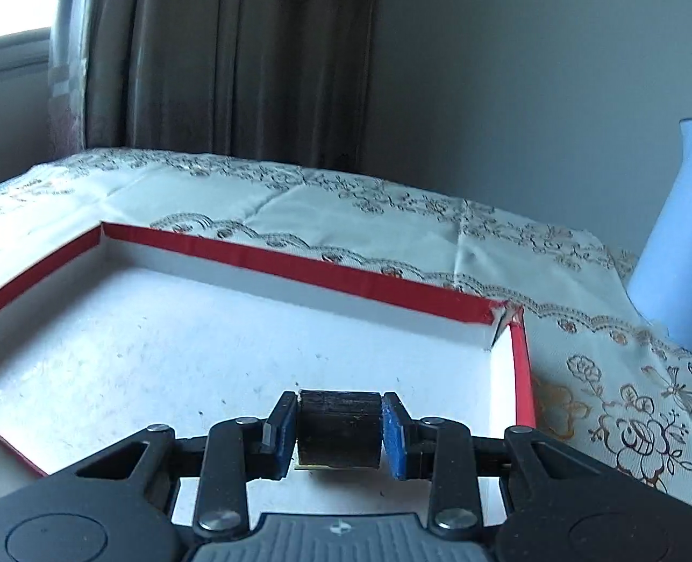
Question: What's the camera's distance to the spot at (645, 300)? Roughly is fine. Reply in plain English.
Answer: Maybe 13 inches.

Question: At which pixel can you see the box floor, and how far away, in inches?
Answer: (127, 356), 8 inches

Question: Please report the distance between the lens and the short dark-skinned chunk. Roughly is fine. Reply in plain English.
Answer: The short dark-skinned chunk sits about 5 inches away.

